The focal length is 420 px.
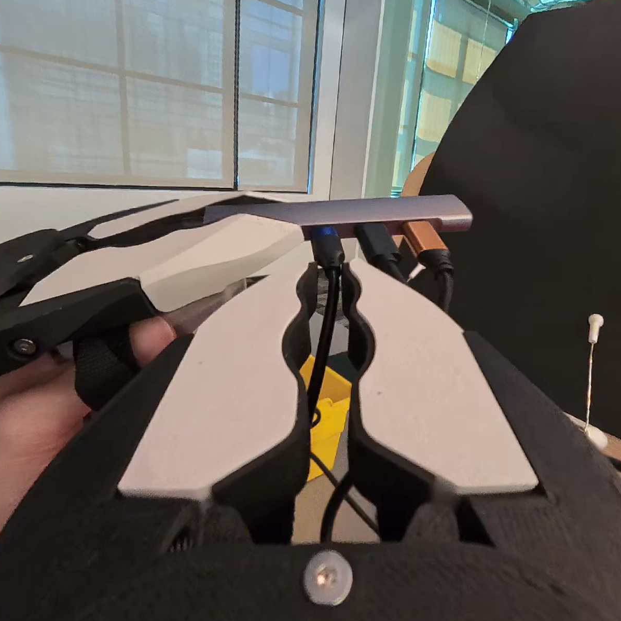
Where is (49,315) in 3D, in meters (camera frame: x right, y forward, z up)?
(-0.076, 0.128, -0.001)

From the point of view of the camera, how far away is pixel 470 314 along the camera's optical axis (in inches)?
15.72

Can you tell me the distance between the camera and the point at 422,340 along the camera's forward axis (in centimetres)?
9.3

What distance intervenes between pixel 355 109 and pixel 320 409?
3459mm

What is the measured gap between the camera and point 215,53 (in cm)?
287.4

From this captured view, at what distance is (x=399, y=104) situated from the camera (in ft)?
11.354

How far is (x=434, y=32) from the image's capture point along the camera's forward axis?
4.026 metres

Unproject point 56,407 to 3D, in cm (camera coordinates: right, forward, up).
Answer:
(-8.8, 15.4, -3.3)

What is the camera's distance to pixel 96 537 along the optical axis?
0.062m

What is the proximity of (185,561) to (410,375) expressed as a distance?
0.163 ft

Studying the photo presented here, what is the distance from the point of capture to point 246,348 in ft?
0.304

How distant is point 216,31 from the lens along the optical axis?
9.285 feet

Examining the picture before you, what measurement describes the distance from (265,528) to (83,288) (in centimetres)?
25.1

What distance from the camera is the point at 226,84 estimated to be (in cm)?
299.5

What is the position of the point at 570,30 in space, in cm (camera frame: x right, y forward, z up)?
(29.2, 43.2, 31.3)
